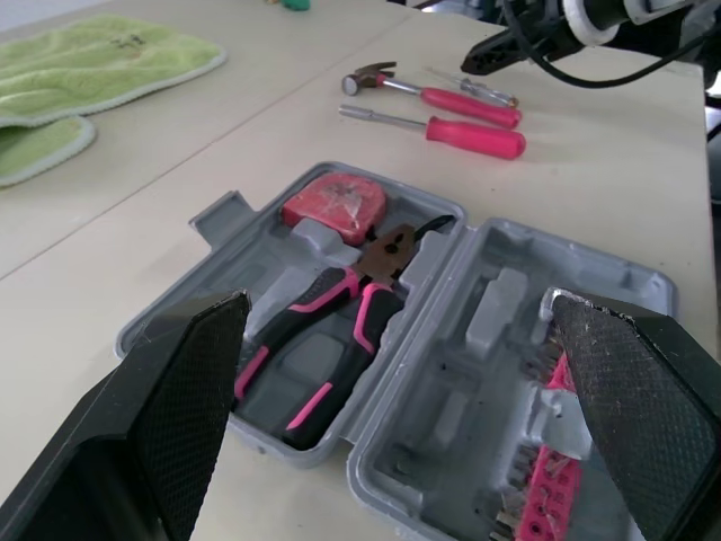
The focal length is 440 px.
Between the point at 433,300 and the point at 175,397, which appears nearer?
the point at 175,397

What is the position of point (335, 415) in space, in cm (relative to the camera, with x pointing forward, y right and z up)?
(19.9, -1.2, -6.5)

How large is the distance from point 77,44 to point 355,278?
1.688ft

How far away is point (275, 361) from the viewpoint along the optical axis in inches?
8.88

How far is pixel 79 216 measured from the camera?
30.5 cm

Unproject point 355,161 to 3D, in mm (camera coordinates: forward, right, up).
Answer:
(368, -5, 90)

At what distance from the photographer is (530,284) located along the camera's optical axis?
0.267 meters

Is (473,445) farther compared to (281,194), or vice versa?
(281,194)

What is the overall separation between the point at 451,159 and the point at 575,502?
0.904 feet

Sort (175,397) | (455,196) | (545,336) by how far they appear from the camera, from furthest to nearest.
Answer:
(455,196)
(545,336)
(175,397)

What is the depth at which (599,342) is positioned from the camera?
82mm

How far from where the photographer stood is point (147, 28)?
1.832ft

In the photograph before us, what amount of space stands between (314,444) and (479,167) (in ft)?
0.892

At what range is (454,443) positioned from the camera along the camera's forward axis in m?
0.199

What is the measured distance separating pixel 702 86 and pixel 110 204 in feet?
2.094

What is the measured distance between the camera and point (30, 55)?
48.9 cm

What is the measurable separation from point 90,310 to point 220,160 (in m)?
0.164

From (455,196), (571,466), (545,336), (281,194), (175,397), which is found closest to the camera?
(175,397)

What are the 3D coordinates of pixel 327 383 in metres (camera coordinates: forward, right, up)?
(0.206, -0.016, -0.052)

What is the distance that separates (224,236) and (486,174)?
21.9 centimetres

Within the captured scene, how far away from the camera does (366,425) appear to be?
7.50 inches

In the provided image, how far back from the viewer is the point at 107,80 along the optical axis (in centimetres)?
45.0

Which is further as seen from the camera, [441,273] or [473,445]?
[441,273]
